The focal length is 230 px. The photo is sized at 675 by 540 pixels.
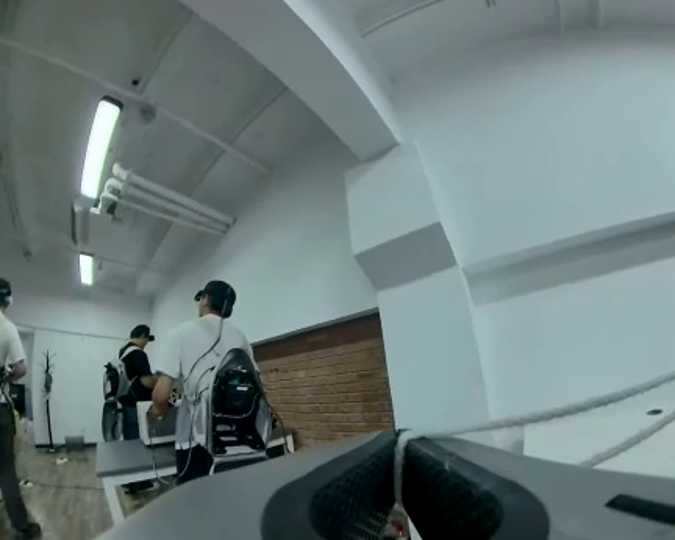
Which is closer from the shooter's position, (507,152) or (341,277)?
(507,152)

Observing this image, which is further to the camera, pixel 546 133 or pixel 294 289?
pixel 294 289

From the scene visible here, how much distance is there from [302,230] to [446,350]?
1340 millimetres

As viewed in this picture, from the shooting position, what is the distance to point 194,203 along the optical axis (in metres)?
2.44

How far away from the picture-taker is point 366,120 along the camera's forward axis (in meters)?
1.05

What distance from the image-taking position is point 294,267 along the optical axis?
1.74 metres

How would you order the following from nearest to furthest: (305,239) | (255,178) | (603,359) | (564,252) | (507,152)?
(603,359) → (564,252) → (507,152) → (305,239) → (255,178)

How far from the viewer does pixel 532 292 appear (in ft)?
2.75

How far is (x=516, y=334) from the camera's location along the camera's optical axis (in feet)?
2.72

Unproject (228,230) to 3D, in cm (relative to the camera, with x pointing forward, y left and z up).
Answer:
(272.4, 123.3, 47.0)

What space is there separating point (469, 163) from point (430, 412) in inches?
48.47

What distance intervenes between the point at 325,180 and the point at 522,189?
53.09 inches

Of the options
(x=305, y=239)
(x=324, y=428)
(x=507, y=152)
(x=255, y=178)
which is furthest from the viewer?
(x=255, y=178)

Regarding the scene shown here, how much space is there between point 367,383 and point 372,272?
65.7cm

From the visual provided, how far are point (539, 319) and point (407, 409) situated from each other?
0.73 m

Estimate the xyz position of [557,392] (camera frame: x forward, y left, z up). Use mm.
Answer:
(631, -906, -490)

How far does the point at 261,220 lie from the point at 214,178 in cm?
86.9

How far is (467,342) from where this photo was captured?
795 mm

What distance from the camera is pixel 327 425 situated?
1.36 m

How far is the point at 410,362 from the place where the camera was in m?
0.93

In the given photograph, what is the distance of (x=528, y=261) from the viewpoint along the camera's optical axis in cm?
88.1

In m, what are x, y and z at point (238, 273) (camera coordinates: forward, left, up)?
(2.285, 0.946, -0.019)

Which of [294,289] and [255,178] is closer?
[294,289]
